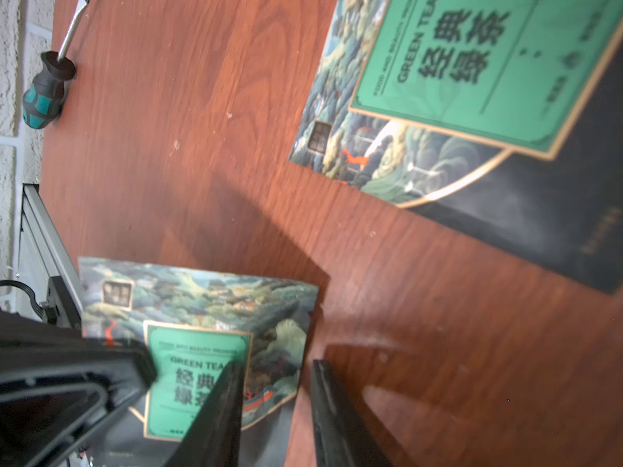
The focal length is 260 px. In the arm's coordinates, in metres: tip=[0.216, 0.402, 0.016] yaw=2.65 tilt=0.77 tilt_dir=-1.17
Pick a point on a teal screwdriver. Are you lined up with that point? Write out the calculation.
Teal screwdriver: at (43, 96)
Going straight down, the gripper lands at: (281, 378)
Gap right in the picture ≈ -0.291 m
Gap up in the picture ≈ 0.170 m
Picture right, in the arm's axes = (cos(yaw), sin(yaw)) = (cos(2.65), sin(2.65)) = (-0.882, 0.472)
Picture up, in the arm's axes = (-sin(yaw), cos(yaw)) = (-0.472, -0.882)
Move = gap right × picture right + gap up × picture up = -0.291 × (-0.882, 0.472) + 0.170 × (-0.472, -0.882) = (0.176, -0.287) m
New position = tip + move = (0.216, 0.402) + (0.176, -0.287) = (0.392, 0.115) m
Length of the move = √(0.176² + (-0.287)²) = 0.337 m
Lined up (within 0.02 m)? 0.337 ≥ 0.02, so no
